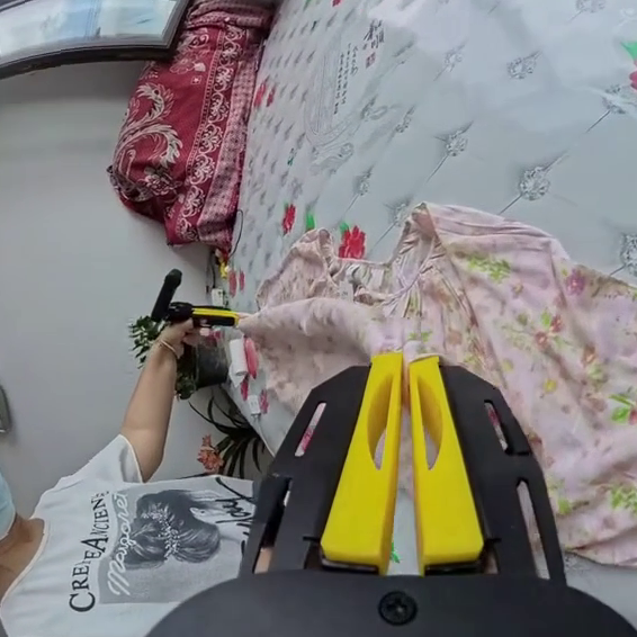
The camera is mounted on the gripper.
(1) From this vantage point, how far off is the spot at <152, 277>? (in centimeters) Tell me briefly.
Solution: Roughly 161.0 cm.
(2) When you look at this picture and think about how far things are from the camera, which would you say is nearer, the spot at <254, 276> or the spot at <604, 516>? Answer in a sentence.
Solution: The closer one is the spot at <604, 516>.
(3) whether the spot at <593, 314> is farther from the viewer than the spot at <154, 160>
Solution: no
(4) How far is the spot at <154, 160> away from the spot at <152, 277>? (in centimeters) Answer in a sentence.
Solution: I get 64.3 cm.
